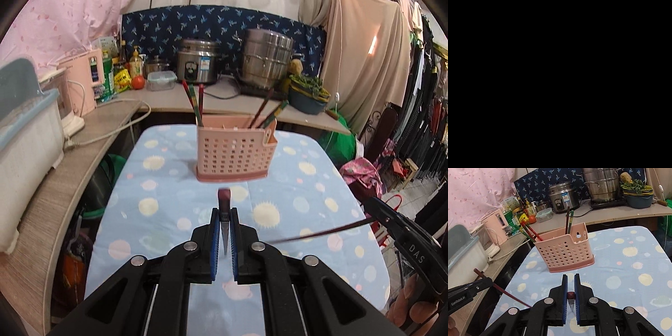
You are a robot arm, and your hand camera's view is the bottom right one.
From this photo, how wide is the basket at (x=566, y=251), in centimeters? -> 17.8
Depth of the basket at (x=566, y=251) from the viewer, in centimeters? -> 39.3
